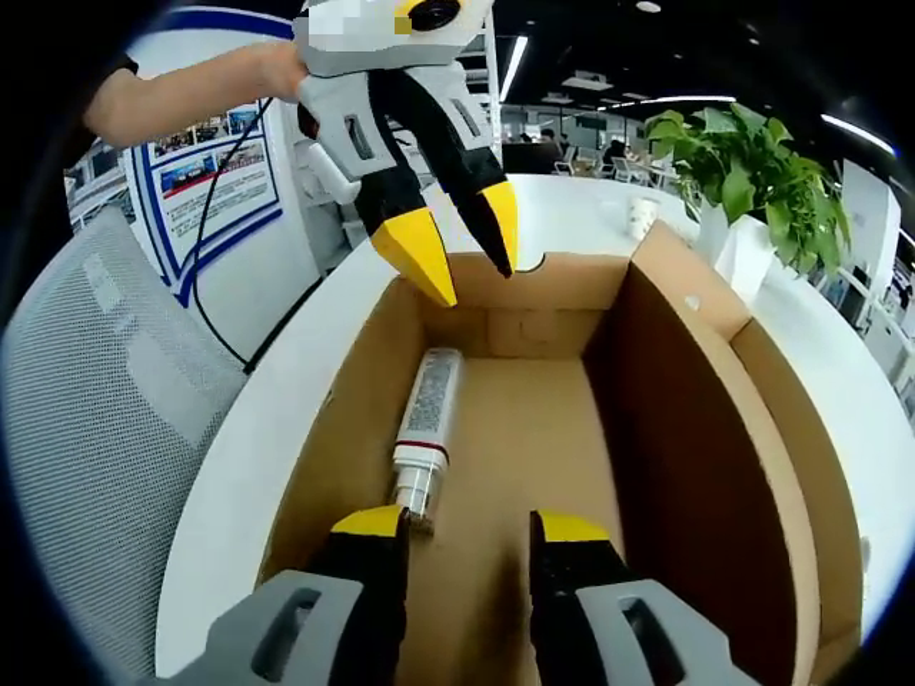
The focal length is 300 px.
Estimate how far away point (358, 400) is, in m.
0.13
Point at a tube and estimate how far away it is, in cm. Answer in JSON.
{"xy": [421, 449], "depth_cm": 15.4}
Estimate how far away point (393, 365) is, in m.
0.17
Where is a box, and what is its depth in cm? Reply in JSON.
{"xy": [631, 403], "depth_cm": 17.4}
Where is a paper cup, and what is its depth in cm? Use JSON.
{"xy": [644, 207], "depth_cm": 42.5}
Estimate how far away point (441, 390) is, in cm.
18.4
